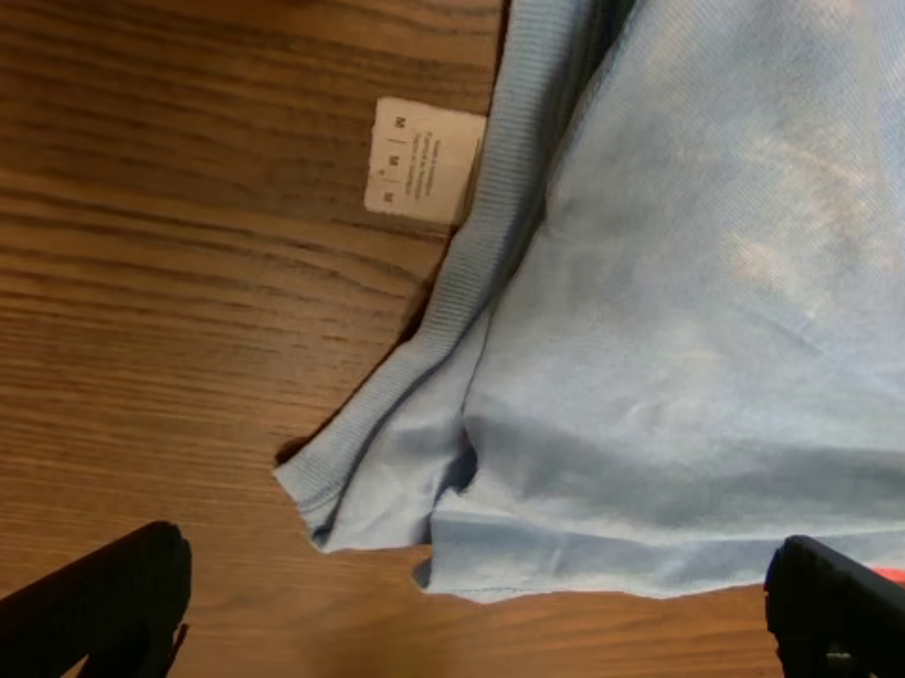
Q1. Pulling the grey fabric garment at 768,358 toward the side edge of the photo it's closest to: left or right?
A1. Right

Q2. Would the grey fabric garment at 768,358 appear on the left or right if this photo were shown mirrored?
A2. Left

